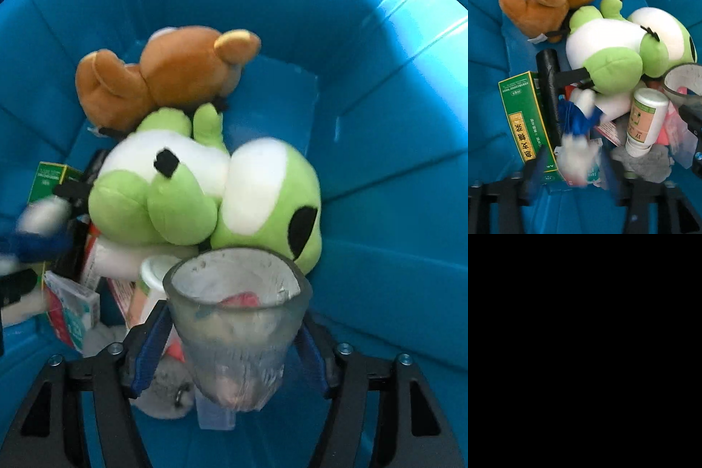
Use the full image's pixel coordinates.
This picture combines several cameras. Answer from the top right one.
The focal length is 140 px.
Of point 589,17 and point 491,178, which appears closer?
point 491,178

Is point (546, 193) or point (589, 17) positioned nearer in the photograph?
point (589, 17)

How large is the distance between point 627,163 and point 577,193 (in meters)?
0.141

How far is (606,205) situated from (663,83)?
0.227 meters

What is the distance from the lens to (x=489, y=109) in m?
0.145

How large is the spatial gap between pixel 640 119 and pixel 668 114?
76 millimetres

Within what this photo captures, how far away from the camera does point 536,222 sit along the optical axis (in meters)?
0.176

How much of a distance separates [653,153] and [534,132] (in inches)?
7.43

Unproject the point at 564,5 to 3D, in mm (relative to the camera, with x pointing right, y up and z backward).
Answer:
(-23, 149, -142)

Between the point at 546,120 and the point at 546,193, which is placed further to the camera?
the point at 546,193

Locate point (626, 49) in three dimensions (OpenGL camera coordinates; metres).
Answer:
(0.048, 0.073, -0.137)

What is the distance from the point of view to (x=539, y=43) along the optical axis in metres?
0.214

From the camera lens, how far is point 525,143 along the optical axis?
0.644ft

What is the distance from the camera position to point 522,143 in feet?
0.641

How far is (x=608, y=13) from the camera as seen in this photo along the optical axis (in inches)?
6.49

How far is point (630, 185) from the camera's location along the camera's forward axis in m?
0.072

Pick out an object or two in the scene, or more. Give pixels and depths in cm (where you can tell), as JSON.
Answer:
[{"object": "white bottle", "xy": [645, 120], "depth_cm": 17.4}, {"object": "grey plush", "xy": [645, 163], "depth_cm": 20.3}, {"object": "green box", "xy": [527, 118], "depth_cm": 19.0}, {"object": "blue satin cape", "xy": [577, 131]}, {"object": "black roll", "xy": [550, 91], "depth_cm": 19.6}]

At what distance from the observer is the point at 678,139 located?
205 mm
